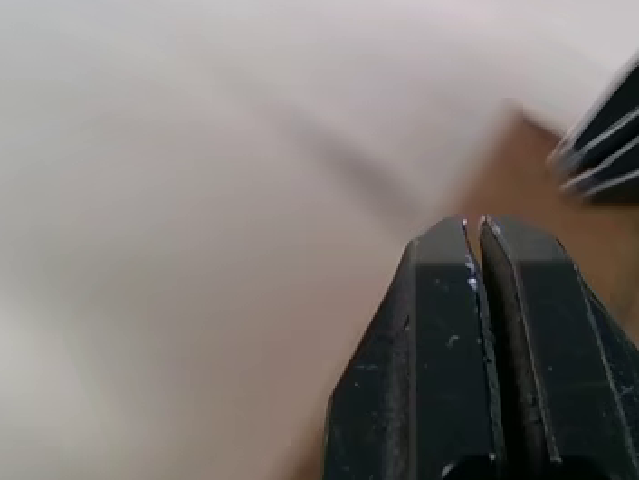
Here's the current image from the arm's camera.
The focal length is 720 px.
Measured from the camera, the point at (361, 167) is 19.3cm away.
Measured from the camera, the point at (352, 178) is 19.0cm away.
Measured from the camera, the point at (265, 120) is 19.7cm away.
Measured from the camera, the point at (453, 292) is 7.1cm away.
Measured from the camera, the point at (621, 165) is 10.4cm away.
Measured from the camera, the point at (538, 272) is 7.2cm away.
